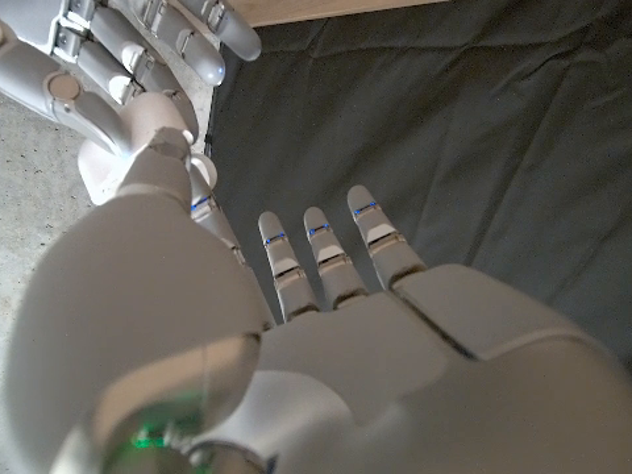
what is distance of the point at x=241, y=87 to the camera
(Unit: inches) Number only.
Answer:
28.2
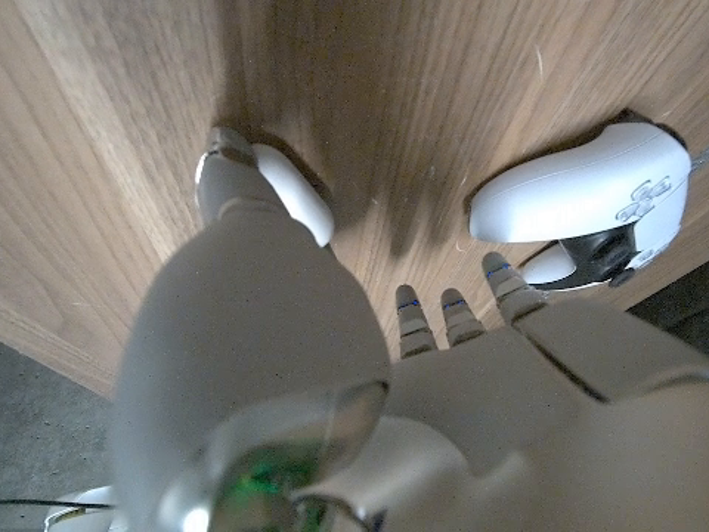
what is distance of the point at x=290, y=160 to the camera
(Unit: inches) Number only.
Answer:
6.0
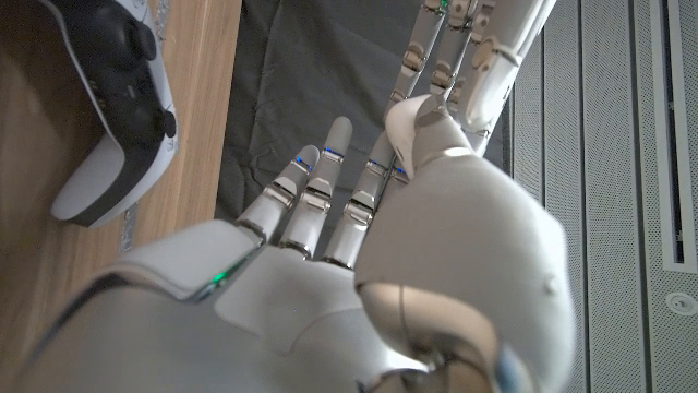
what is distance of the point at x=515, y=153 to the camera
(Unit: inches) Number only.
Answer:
58.8
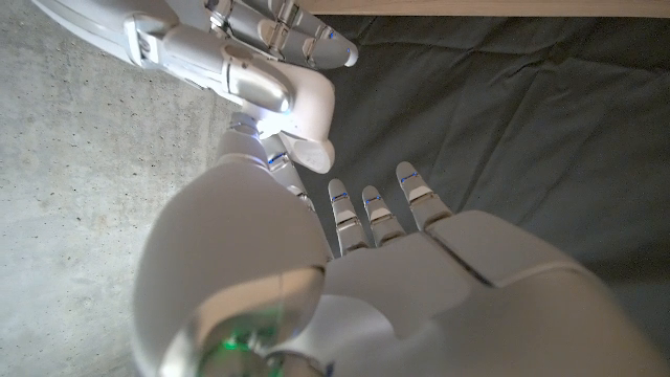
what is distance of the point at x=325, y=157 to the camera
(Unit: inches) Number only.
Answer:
5.1
